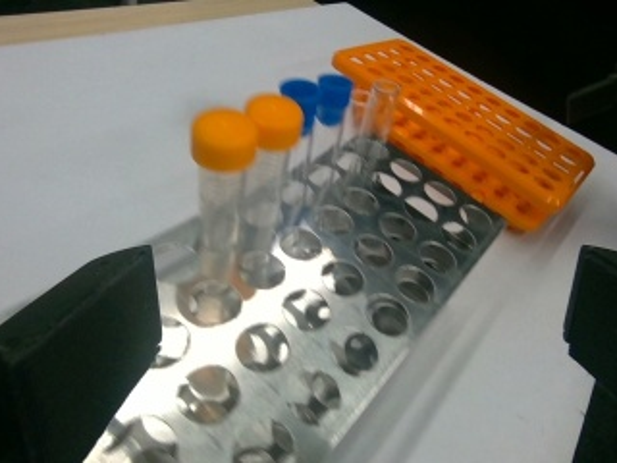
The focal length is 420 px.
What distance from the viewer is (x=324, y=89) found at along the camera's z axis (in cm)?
18.3

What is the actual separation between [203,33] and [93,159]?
239 mm

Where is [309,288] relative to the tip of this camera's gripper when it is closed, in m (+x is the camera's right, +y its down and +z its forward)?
(-0.013, 0.015, 0.052)

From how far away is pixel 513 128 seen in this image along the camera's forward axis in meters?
0.378

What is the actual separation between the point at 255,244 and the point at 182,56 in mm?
315

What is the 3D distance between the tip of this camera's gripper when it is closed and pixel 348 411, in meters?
0.056

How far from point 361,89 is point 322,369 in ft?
0.976

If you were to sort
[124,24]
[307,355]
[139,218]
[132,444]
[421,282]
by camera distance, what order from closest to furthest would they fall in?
[132,444] < [307,355] < [421,282] < [139,218] < [124,24]

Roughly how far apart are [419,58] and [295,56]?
0.137 m

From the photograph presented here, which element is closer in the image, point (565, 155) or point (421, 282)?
point (421, 282)

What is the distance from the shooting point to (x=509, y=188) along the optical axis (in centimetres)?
32.4

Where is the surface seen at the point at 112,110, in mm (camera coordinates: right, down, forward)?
(-152, -94, 331)

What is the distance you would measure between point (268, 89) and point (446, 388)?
31.2 centimetres

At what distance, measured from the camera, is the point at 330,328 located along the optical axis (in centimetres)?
15.4

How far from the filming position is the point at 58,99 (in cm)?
32.4

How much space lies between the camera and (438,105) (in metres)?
0.380

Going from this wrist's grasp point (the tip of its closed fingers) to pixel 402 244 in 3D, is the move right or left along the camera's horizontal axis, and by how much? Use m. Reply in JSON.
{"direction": "right", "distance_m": 0.030}

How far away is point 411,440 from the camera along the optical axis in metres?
0.208

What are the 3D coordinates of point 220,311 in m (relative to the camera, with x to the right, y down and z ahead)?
(-0.031, 0.028, 0.149)

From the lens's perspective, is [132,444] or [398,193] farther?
[398,193]

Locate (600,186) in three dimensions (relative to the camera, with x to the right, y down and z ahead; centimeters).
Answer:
(31.9, -5.0, 44.2)

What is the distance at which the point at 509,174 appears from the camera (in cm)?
32.0

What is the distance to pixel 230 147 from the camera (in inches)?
5.33

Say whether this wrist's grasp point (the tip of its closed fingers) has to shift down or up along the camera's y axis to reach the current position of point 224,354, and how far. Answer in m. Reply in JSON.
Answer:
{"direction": "down", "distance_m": 0.033}

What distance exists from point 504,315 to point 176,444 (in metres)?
0.238

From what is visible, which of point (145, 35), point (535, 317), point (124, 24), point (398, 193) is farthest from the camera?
point (124, 24)

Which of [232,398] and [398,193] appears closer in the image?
[232,398]
